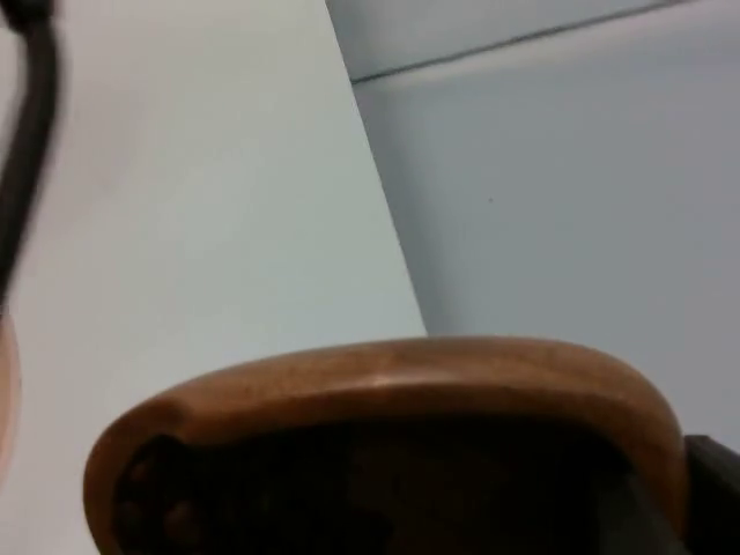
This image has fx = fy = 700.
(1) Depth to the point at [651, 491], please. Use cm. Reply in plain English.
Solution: Seen from the camera, the point at [651, 491] lies at a depth of 10.2 centimeters.
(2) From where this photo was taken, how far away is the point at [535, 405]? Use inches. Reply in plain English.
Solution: Seen from the camera, the point at [535, 405] lies at a depth of 3.9 inches.
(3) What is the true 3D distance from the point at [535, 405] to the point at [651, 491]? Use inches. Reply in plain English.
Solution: distance from the point at [535, 405] to the point at [651, 491] is roughly 0.9 inches
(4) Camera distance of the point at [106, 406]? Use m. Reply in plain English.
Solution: Seen from the camera, the point at [106, 406] lies at a depth of 0.388 meters.
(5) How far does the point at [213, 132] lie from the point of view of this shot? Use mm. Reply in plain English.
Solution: The z-distance from the camera to the point at [213, 132] is 444 millimeters.
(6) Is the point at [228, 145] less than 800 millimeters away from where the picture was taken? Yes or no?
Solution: yes
